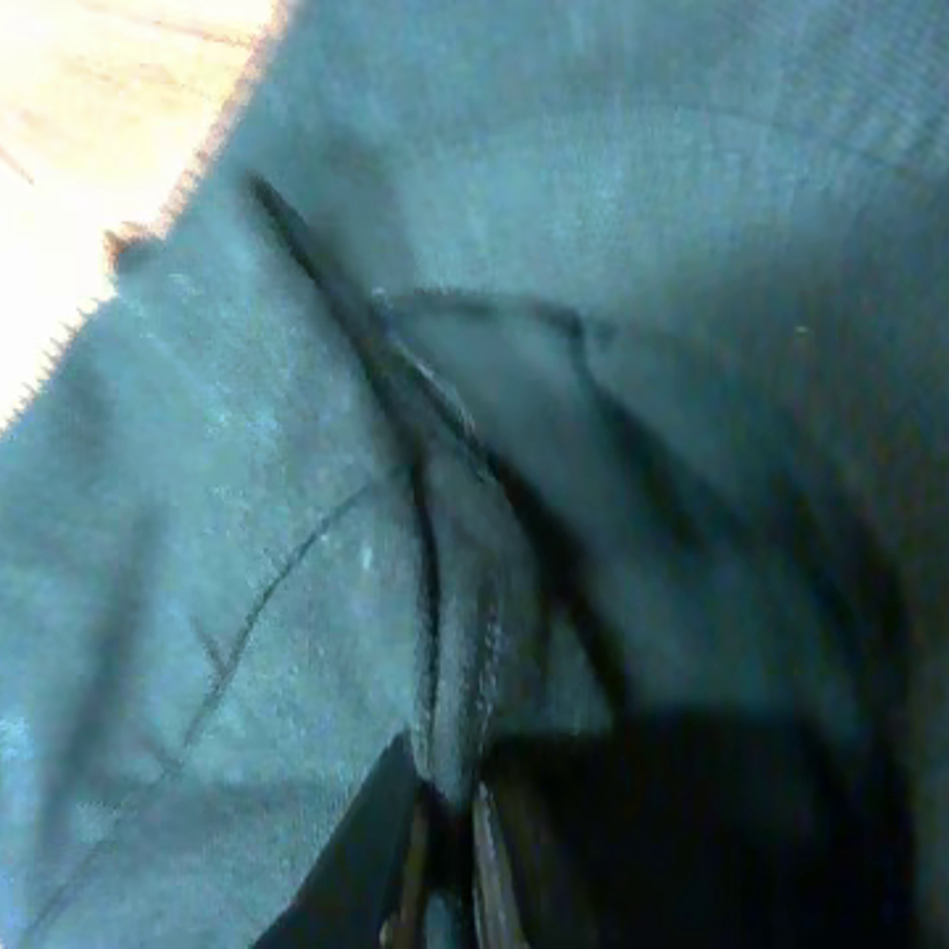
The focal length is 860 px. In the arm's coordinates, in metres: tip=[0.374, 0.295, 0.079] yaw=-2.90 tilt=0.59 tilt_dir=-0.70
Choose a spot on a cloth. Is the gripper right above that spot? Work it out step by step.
Cloth: at (821, 272)
Going straight down, the gripper lands at: (539, 709)
Error right in the image ≈ 0.041 m
Error up in the image ≈ 0.068 m
Image right, in the arm's axes = (cos(yaw), sin(yaw)) = (cos(-2.90), sin(-2.90)) = (-0.971, -0.239)
Image up, in the arm's axes = (-sin(yaw), cos(yaw)) = (0.239, -0.971)
Move = error right * image right + error up * image up = 0.041 * (-0.971, -0.239) + 0.068 * (0.239, -0.971) = (-0.024, -0.076) m
Goal = tip + move = (0.374, 0.295) + (-0.024, -0.076) = (0.350, 0.219) m
Length of the move = sqrt((-0.024)^2 + (-0.076)^2) = 0.080 m
Lined up (within 0.02 m)? 0.080 >= 0.02, so no
